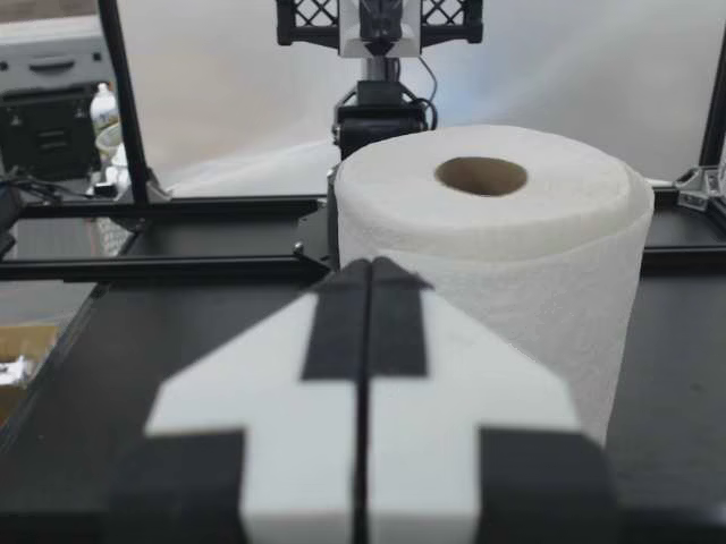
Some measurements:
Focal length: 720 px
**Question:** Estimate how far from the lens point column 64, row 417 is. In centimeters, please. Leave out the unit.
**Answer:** 60.8

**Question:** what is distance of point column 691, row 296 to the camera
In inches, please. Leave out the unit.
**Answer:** 30.3

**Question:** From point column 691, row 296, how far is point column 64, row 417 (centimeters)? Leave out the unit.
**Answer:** 63.2

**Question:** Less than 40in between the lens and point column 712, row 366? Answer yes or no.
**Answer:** Yes.

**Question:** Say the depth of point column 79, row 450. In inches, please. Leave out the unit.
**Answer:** 22.4

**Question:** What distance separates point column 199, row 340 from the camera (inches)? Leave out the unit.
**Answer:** 28.0

